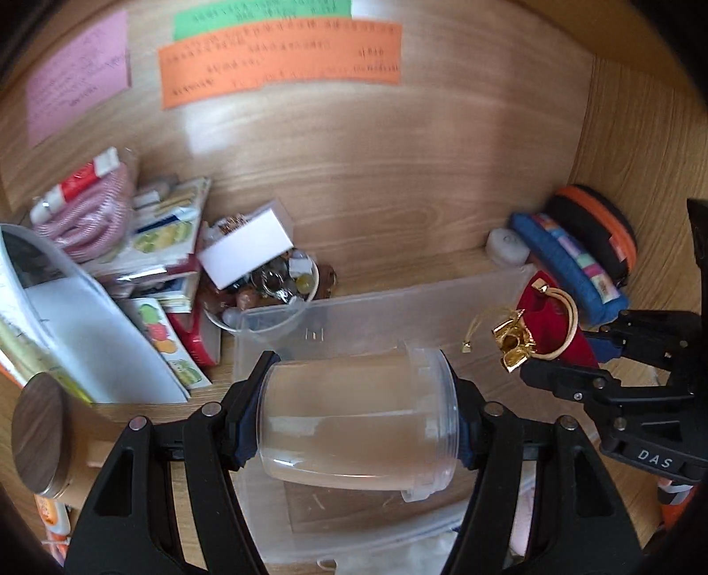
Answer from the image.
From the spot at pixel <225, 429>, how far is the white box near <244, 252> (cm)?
14.9 cm
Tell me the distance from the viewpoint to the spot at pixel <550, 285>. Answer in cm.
13.9 cm
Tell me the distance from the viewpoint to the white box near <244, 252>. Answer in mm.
191 mm
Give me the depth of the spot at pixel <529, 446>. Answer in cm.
5.8 cm
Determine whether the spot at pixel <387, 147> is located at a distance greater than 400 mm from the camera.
no
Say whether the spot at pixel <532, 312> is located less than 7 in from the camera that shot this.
yes
